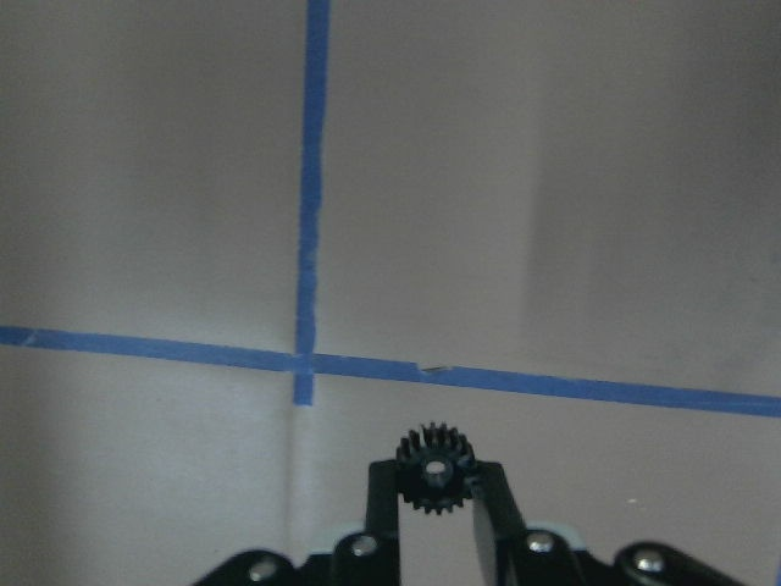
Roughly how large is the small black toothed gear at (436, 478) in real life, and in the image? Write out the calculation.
Physical size ≈ 2.3 cm
Edges: (436, 425), (436, 512)
Size in pixels = 512 - 425 = 87 px
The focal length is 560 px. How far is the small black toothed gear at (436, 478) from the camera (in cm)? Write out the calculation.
Depth = focal length × physical size / size in pixels = 560 × 2.3 / 87 = 14.8 cm
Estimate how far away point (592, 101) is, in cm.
24.4
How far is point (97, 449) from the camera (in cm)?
29.2
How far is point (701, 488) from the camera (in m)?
0.274
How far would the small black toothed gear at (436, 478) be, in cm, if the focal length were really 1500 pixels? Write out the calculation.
Depth = focal length × physical size / size in pixels = 1500 × 2.3 / 87 = 39.7 cm
